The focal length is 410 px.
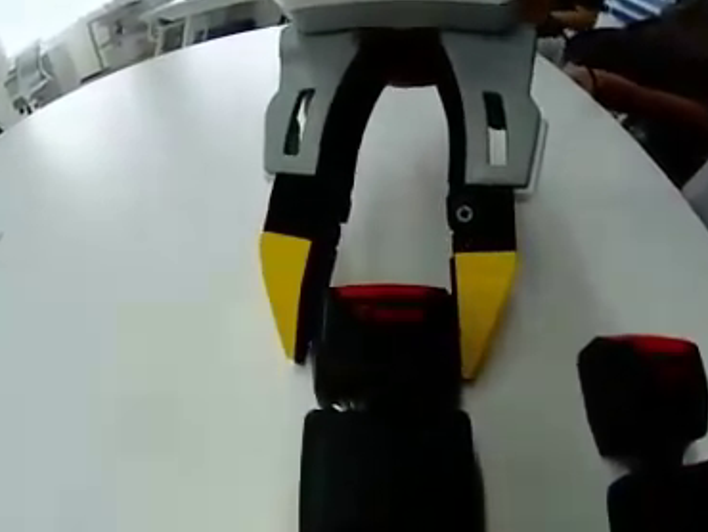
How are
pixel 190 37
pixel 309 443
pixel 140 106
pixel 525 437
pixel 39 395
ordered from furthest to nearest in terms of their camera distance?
pixel 190 37, pixel 140 106, pixel 39 395, pixel 525 437, pixel 309 443

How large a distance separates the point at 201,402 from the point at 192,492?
0.121ft

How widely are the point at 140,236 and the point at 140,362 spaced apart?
0.303 feet

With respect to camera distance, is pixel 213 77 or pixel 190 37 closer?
pixel 213 77

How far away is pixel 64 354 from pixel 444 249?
205 mm

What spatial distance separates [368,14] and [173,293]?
6.02 inches

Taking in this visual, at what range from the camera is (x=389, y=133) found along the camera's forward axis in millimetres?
273

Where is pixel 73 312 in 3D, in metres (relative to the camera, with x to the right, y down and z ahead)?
(-0.160, 0.016, 0.190)

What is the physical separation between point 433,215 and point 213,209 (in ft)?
0.413

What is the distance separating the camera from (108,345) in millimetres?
173

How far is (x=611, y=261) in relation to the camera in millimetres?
186

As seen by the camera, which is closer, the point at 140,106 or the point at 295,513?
the point at 295,513

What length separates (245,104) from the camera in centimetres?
33.2

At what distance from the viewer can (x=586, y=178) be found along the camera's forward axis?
236 mm

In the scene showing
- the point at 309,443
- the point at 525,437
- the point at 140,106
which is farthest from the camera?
the point at 140,106

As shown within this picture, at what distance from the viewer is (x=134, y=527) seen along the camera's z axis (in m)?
0.115

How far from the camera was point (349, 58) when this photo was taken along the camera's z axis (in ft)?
0.456

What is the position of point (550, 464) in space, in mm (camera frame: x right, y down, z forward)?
(72, 69, 122)

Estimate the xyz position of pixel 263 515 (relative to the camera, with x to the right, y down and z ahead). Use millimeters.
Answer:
(-33, 84, 118)

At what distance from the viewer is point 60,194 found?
28.7cm

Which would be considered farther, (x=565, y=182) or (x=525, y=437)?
(x=565, y=182)

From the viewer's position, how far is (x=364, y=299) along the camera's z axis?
0.140m

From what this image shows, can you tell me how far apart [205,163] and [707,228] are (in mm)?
357
